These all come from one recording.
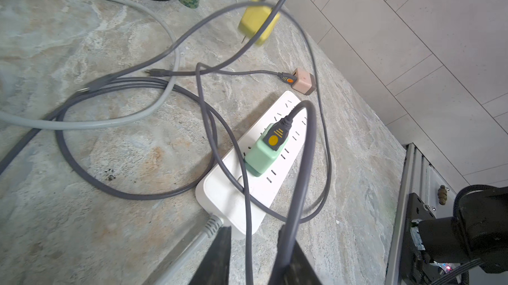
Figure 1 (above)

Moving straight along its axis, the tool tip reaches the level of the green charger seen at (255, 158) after 3.9 in.
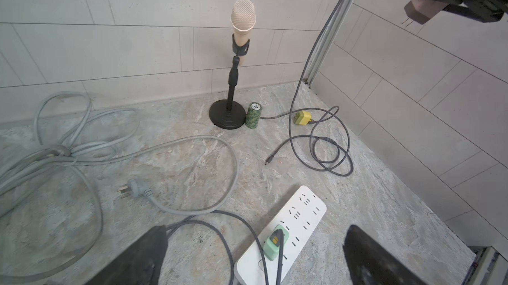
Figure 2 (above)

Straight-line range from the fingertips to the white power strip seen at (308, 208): 13.7 in.
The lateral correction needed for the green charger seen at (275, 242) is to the right.
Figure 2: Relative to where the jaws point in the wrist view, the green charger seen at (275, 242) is 7.8 in down.
